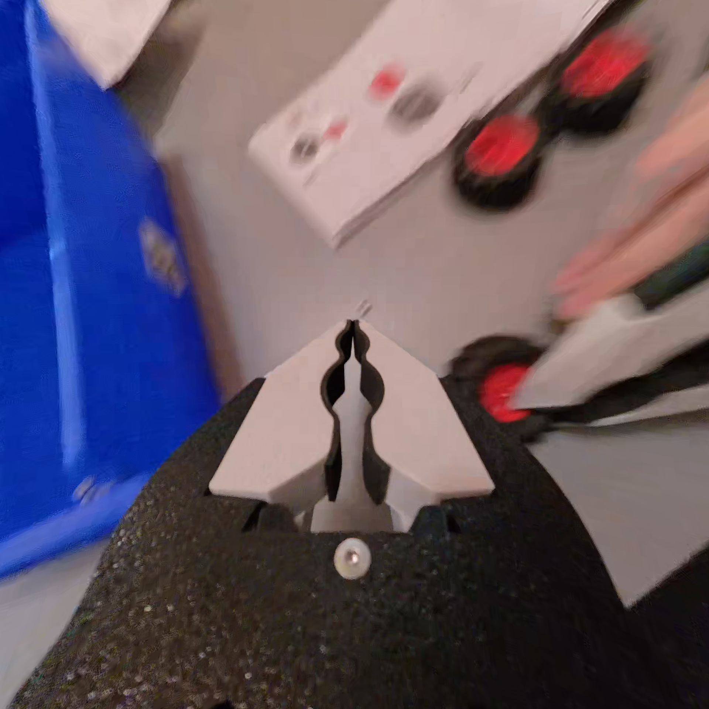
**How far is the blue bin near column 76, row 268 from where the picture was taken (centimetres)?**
Approximately 12.1 centimetres.

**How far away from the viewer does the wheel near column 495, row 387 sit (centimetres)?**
It's about 14.3 centimetres away.

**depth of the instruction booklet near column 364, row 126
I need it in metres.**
About 0.226 metres.

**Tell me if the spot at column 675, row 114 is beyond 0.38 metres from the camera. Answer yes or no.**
No.

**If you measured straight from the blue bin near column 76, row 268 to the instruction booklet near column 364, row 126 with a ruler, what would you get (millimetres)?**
roughly 211 millimetres

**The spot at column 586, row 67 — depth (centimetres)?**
The camera is 17.4 centimetres from the spot at column 586, row 67.

